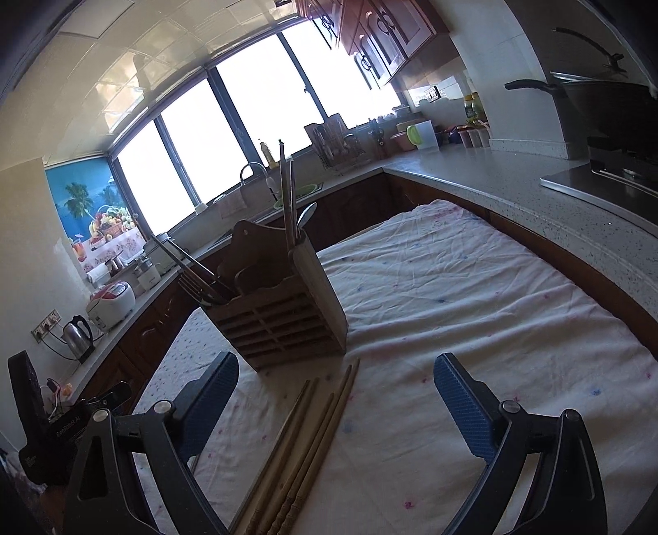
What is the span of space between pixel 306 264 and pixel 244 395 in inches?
7.65

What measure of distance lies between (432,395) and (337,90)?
2133 mm

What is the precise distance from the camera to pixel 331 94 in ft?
5.246

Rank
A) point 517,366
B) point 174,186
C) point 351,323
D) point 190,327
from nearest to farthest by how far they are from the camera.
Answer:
point 517,366
point 351,323
point 190,327
point 174,186

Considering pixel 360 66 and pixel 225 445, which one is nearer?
pixel 225 445

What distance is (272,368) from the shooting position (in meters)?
0.328

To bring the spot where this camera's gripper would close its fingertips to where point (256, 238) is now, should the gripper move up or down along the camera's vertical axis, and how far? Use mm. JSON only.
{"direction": "up", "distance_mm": 91}

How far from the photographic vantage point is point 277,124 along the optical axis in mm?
1699

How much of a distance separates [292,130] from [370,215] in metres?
1.060

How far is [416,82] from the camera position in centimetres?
126.0

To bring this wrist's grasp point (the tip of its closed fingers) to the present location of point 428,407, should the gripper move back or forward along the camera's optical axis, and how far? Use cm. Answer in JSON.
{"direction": "forward", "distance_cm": 6.2}

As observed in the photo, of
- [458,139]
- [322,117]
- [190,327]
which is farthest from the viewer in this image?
[322,117]

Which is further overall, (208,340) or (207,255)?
(207,255)

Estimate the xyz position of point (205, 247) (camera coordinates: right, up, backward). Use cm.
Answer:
(-90.1, 24.3, -160.5)

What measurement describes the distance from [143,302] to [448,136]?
6.463 ft

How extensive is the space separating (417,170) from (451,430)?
810 mm

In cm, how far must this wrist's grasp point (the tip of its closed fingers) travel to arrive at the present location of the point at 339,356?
17.5

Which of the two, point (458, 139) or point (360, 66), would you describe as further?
point (360, 66)

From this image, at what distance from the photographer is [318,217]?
1.342 meters

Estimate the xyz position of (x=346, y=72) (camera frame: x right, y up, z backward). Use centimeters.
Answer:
(9.5, 167.3, -150.0)

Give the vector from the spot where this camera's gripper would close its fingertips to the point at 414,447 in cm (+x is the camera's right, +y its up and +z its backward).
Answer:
(6.3, -9.5, -3.5)

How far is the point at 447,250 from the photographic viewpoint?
381 millimetres

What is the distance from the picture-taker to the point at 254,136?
173.2 cm

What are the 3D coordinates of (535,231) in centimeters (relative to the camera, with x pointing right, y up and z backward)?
(28.5, 7.2, -27.2)

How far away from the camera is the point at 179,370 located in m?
0.429

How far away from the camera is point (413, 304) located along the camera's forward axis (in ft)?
1.034

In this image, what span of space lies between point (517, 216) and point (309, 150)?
65.80 inches
